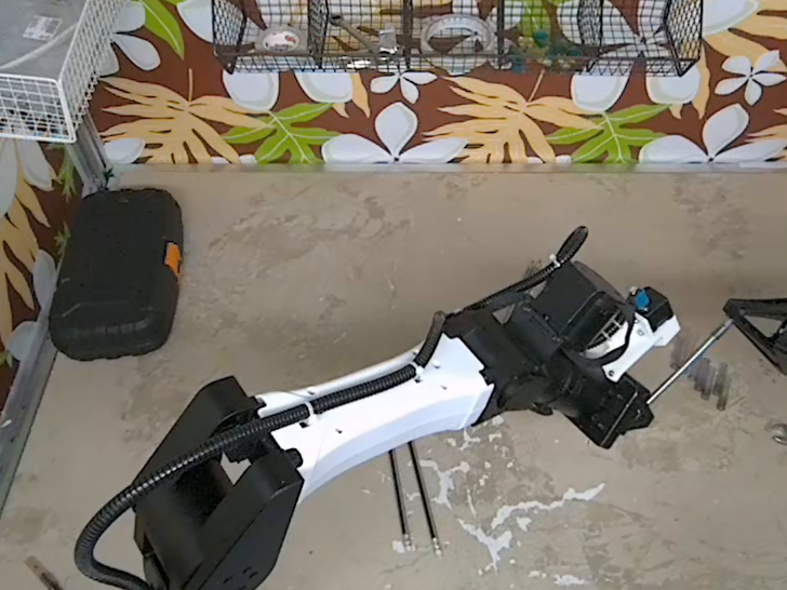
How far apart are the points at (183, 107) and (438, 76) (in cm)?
38.7
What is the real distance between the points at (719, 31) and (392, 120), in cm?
48.1
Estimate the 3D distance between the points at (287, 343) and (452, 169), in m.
0.40
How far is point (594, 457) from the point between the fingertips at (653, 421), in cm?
15.5
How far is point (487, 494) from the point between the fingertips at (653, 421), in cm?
21.9
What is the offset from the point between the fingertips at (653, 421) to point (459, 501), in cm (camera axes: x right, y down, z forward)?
-19.3, 11.3, 10.1
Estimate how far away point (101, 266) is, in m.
1.05
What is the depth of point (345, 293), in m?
1.09
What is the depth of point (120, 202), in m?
1.10
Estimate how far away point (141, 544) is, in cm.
52.3
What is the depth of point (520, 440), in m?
0.95
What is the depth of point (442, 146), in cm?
124.2
